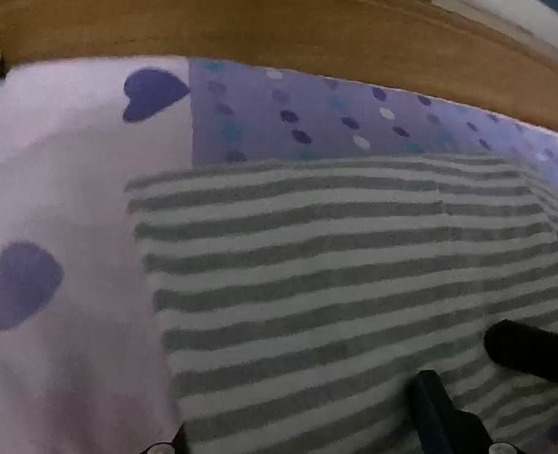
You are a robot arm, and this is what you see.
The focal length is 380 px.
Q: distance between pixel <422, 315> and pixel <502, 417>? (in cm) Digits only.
5.2

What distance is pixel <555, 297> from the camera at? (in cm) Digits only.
12.7

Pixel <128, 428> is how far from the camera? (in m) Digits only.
0.116

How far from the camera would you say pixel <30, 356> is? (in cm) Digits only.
12.6

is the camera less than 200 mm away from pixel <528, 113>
no

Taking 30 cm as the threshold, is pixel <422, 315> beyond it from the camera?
no

